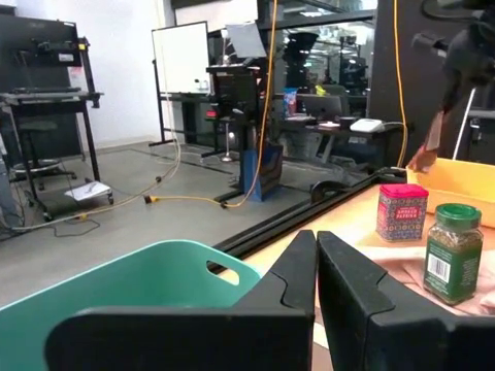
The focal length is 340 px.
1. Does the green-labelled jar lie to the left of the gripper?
No.
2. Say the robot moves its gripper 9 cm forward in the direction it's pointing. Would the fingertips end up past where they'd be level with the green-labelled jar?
No.
